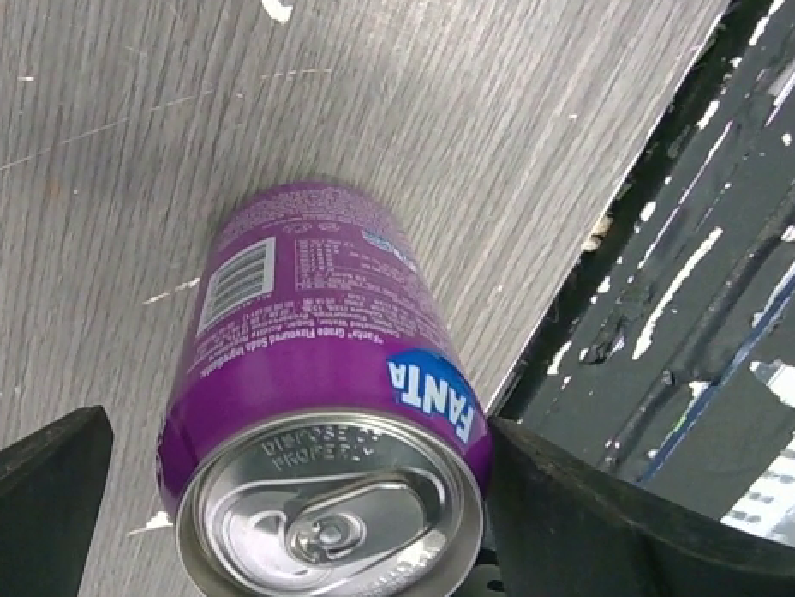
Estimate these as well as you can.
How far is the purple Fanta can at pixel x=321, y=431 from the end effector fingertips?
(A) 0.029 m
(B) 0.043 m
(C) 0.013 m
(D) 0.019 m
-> (B) 0.043 m
